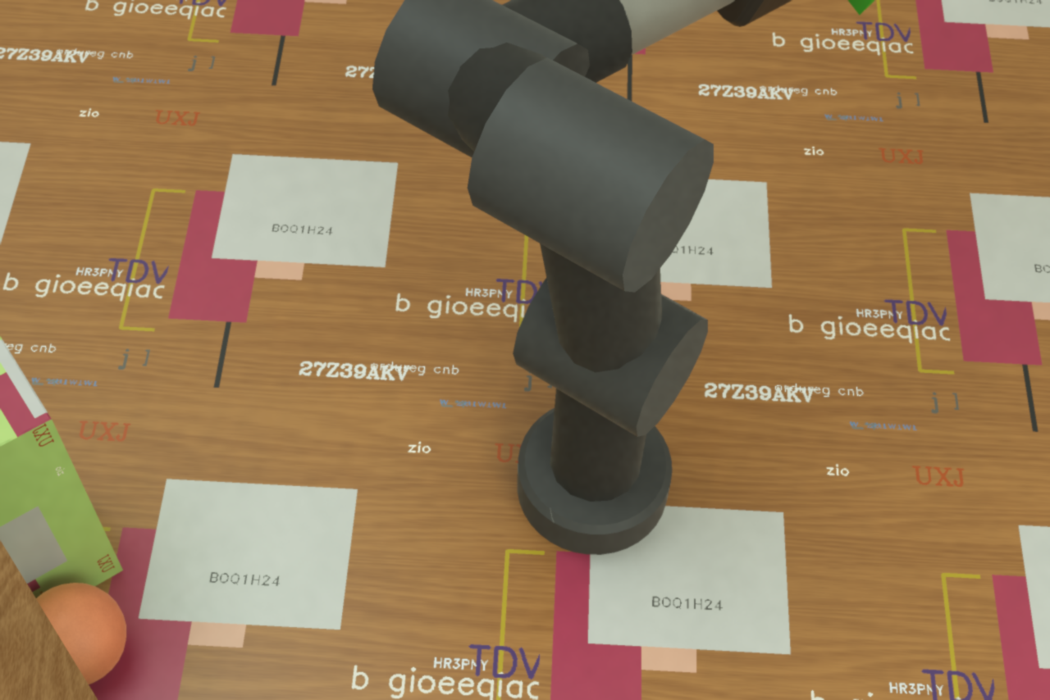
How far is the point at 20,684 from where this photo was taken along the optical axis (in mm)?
442

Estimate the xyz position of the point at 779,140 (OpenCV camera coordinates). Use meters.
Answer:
(0.182, -0.150, 1.071)

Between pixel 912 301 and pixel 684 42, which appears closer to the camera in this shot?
pixel 912 301

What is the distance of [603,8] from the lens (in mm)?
702

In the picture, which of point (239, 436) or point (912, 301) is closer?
point (239, 436)

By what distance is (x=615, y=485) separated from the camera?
0.858 meters

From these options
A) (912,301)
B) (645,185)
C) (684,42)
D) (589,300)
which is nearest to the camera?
(645,185)

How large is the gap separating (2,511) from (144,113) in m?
0.398

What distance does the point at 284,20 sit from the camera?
112.5 cm

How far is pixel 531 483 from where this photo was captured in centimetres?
87.6

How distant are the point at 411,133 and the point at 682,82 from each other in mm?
203

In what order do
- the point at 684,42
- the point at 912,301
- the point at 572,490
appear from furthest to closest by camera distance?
the point at 684,42, the point at 912,301, the point at 572,490

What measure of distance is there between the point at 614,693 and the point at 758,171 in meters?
0.399

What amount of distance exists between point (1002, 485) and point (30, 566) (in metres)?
0.572

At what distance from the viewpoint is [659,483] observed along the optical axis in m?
0.878

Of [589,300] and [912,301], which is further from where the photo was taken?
[912,301]

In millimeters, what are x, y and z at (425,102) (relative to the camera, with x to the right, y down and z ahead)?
(-45, -112, 683)

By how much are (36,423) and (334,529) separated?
0.219m

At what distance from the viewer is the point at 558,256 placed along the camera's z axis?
2.100ft

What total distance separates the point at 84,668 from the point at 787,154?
0.584 m

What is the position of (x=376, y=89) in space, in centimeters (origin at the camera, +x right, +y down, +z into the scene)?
(-6.9, -12.1, 69.6)

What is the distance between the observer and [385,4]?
1.137 metres

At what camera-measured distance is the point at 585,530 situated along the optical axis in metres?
0.863
